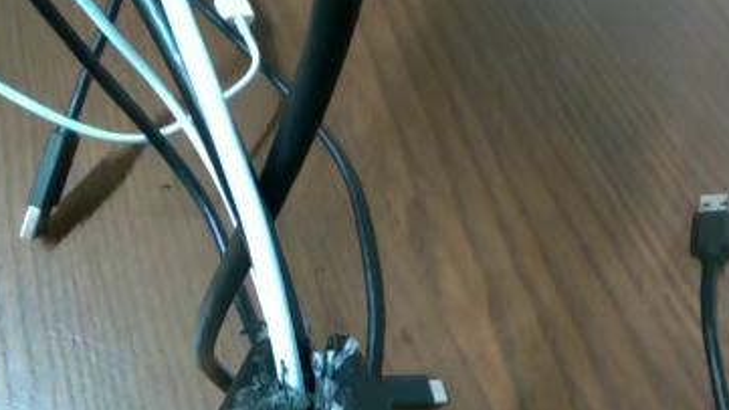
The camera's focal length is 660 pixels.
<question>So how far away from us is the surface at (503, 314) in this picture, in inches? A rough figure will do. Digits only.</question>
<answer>10</answer>
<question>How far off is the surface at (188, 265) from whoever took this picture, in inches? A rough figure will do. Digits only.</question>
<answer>9</answer>
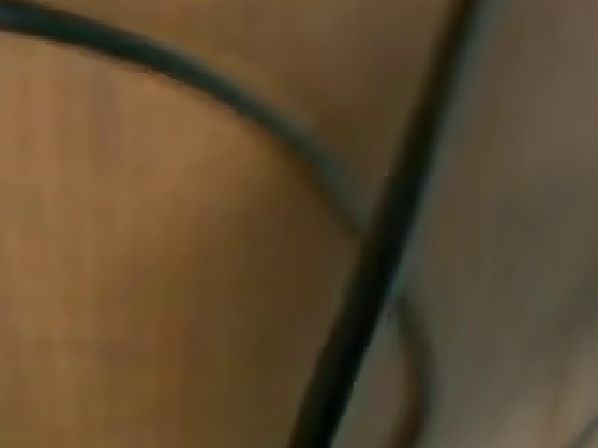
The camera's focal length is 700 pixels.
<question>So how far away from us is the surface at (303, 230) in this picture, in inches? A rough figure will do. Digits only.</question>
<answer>7</answer>
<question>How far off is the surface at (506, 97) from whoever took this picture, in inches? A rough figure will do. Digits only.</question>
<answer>7</answer>
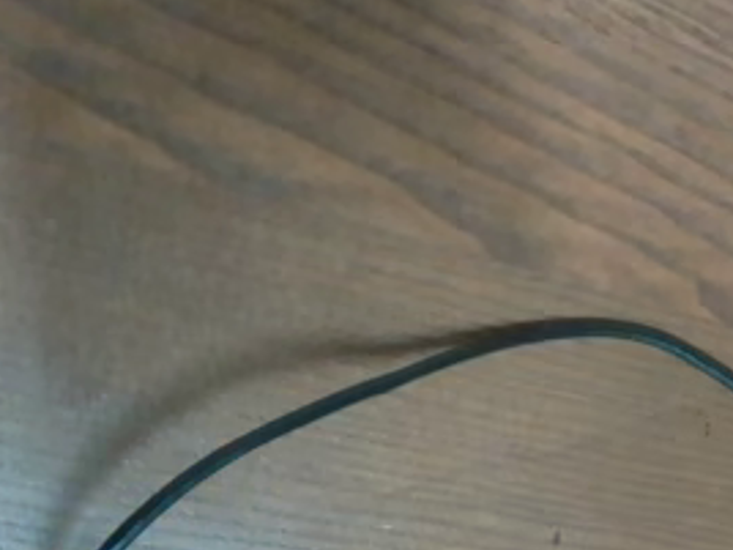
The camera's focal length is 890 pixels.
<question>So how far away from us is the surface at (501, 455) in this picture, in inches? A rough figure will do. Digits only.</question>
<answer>10</answer>
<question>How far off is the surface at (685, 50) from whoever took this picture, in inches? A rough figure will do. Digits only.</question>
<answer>12</answer>
